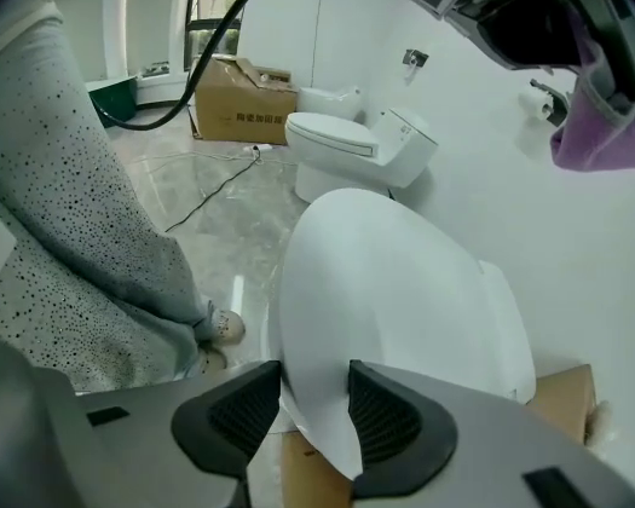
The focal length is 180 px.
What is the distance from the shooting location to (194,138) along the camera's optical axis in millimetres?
1255

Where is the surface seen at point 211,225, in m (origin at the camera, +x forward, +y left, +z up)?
(0.811, 0.514, 0.145)

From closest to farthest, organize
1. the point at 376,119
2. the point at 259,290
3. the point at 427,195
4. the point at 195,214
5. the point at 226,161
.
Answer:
the point at 259,290, the point at 195,214, the point at 427,195, the point at 226,161, the point at 376,119

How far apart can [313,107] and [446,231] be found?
1.625m

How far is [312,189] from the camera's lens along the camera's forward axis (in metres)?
1.027

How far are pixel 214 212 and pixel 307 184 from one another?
20.83 inches

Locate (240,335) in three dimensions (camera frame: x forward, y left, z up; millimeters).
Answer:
(545, 260, -271)

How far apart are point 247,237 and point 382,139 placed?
0.885 m

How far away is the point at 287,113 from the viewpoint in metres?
1.254

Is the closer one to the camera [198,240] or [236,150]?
[198,240]

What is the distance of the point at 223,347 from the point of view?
52.7cm

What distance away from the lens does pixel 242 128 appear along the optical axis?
4.187 ft

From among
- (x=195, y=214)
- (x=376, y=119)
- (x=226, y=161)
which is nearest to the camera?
(x=195, y=214)

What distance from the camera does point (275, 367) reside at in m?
0.090

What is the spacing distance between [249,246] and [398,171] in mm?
819

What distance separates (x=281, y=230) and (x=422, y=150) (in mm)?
799

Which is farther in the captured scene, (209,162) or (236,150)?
(236,150)

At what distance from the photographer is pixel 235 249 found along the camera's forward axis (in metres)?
0.772

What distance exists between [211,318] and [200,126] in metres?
1.552

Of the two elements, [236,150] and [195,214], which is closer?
[195,214]

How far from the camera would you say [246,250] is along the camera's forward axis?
785 mm

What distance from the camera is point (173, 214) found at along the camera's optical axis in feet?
2.578

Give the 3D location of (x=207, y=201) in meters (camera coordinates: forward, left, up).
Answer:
(0.893, 0.594, 0.296)
